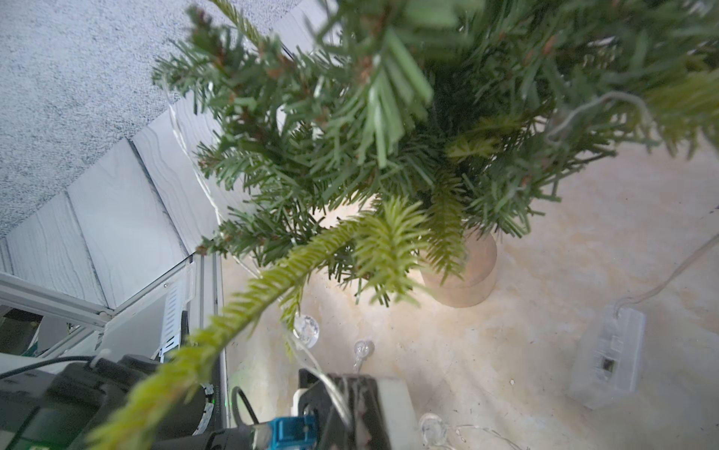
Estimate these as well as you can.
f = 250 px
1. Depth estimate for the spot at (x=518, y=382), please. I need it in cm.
It's roughly 22.1 cm from the lens.
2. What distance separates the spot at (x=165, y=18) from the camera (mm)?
The spot at (x=165, y=18) sits about 304 mm away.
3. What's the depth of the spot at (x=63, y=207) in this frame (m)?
0.382 m from the camera.
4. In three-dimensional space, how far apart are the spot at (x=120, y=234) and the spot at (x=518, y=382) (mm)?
roughly 605 mm
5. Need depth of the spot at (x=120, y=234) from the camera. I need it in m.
Somewhere near 0.436 m.
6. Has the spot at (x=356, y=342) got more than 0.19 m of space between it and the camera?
Yes
